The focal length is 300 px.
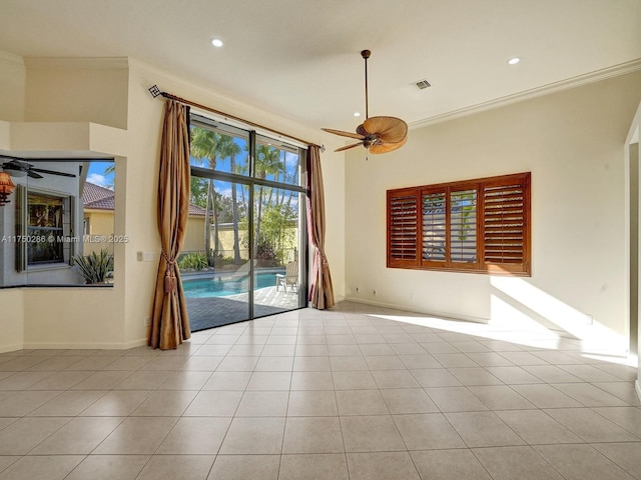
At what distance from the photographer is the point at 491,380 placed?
294cm

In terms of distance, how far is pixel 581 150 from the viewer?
4020mm

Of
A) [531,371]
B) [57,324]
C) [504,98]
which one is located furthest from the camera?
[504,98]

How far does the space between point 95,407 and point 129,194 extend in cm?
241

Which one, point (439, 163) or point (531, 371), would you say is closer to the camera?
point (531, 371)

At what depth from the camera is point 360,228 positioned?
255 inches

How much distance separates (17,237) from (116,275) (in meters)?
1.41

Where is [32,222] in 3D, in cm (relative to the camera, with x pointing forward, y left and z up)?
(387, 375, 23)

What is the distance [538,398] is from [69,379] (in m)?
4.40

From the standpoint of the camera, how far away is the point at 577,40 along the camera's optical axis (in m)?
3.24

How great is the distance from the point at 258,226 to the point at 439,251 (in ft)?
10.7

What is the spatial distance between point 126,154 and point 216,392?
10.0ft

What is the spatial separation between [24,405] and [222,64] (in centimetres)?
400

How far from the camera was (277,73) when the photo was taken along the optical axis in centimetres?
394

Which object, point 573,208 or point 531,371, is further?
point 573,208

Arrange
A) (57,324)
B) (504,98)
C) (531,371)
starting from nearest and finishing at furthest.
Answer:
(531,371), (57,324), (504,98)

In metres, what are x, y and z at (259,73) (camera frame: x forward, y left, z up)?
(3.94, 0.80, 2.21)

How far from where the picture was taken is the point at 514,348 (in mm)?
3801

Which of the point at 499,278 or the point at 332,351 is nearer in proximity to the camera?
the point at 332,351

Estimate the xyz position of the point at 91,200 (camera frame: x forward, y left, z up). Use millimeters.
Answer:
(3934, 3033, 524)

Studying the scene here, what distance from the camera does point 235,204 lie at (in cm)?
490

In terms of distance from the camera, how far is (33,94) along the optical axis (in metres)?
3.76

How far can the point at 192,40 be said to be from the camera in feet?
10.8
